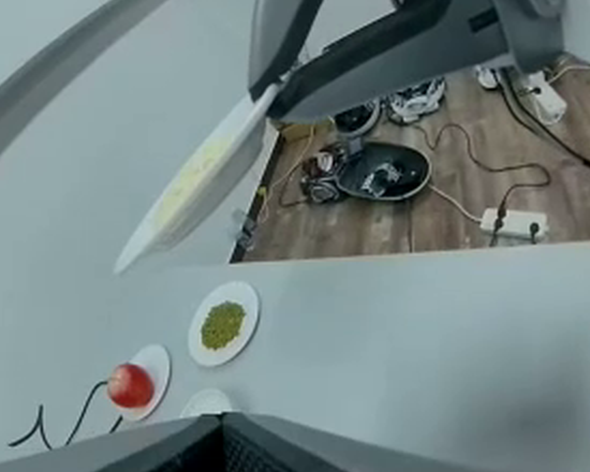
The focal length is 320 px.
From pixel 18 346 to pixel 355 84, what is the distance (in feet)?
4.397

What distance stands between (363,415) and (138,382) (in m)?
0.383

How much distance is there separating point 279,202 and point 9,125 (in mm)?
1514

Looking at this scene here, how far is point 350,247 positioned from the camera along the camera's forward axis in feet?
5.113

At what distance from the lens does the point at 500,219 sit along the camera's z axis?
1.185 meters

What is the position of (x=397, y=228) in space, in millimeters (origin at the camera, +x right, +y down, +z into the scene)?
(463, -36, 1472)

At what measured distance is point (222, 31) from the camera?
2.089 metres

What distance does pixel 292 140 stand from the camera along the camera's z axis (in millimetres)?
2396

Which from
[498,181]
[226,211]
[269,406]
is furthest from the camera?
[226,211]

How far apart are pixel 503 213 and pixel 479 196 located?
145mm

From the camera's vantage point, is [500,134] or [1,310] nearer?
[1,310]

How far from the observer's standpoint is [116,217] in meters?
1.292

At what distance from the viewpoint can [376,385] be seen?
0.336m

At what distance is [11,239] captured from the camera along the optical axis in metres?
0.912

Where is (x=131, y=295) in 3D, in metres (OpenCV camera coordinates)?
(-0.429, 0.157, 0.777)

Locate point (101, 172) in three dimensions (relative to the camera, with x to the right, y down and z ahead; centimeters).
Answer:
(-84.0, -29.6, 125.9)

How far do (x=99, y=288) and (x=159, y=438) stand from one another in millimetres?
1343

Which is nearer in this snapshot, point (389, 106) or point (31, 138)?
point (31, 138)

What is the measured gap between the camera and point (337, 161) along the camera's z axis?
1.686 metres

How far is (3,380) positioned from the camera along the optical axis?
2.613 feet

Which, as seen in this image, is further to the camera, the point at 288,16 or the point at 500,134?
the point at 500,134

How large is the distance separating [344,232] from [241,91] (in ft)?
4.159

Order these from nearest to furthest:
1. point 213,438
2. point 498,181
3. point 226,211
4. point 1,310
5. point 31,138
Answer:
point 213,438, point 1,310, point 31,138, point 498,181, point 226,211
